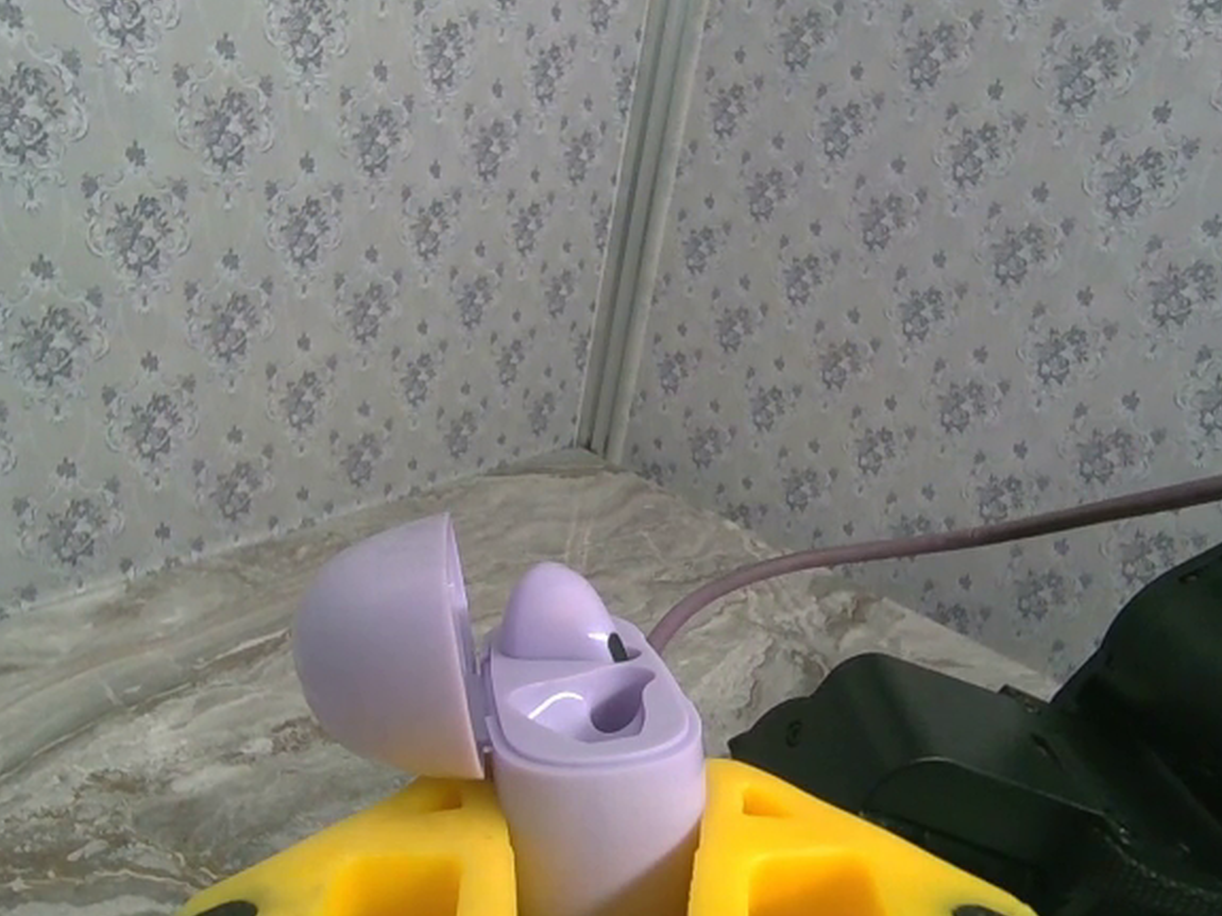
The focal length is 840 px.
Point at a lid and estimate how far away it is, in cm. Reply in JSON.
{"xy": [387, 672], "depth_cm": 7.1}
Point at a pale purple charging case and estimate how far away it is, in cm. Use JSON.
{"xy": [381, 621], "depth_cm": 7.2}
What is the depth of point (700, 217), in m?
0.832
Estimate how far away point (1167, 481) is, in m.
0.631
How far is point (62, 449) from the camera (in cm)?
53.2
